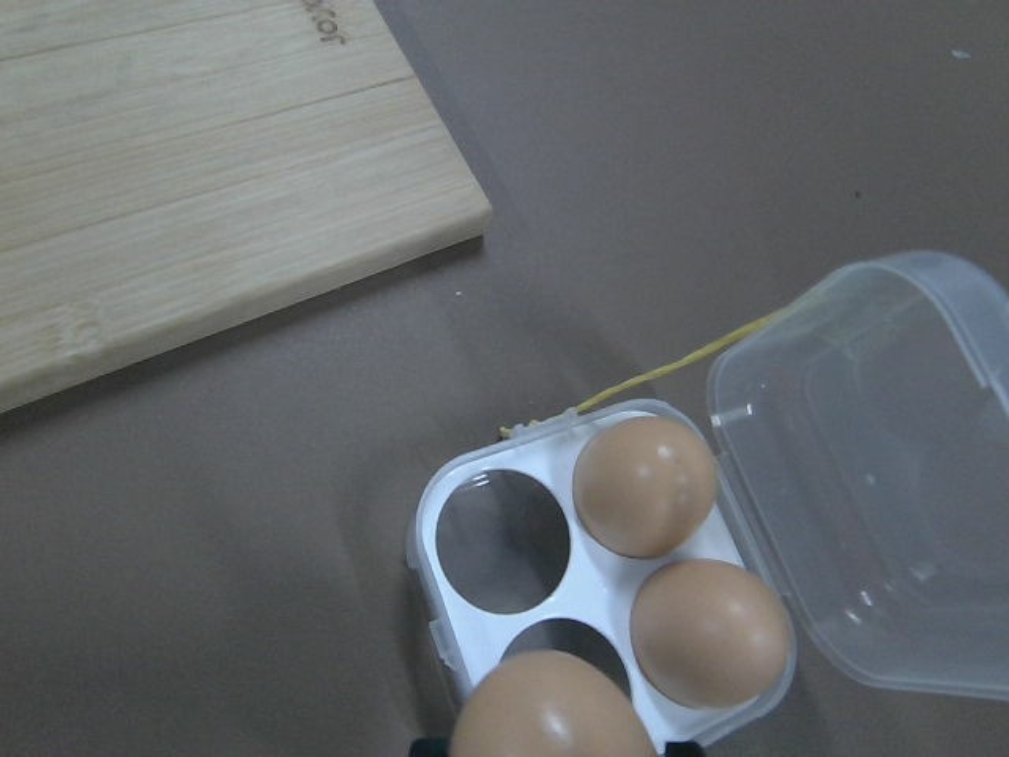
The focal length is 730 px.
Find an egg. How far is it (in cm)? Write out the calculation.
Pixel: (647, 481)
Edge pixels: (592, 535), (694, 433)
Span in pixels = √((694 - 592)² + (535 - 433)²) = 144 px
Real span ≈ 4.4 cm
Distance from the camera = focal length · real span / span in pixels = 730 · 4.4 / 144 = 22.3 cm
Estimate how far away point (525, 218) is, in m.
0.298
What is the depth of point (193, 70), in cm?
25.9
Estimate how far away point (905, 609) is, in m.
0.215
